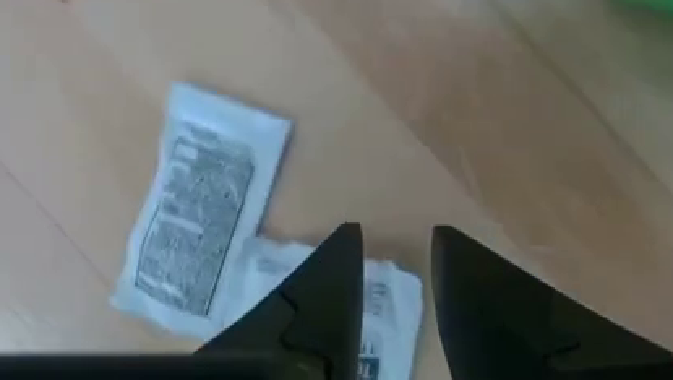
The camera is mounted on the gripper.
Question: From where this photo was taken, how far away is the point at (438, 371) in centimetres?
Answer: 13.9 centimeters

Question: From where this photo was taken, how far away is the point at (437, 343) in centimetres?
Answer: 13.8 centimeters

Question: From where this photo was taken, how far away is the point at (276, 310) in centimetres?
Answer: 7.1 centimeters

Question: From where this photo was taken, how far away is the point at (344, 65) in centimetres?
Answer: 12.9 centimeters

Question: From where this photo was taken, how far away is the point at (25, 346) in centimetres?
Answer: 15.5 centimeters

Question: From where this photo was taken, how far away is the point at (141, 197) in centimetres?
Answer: 14.2 centimeters

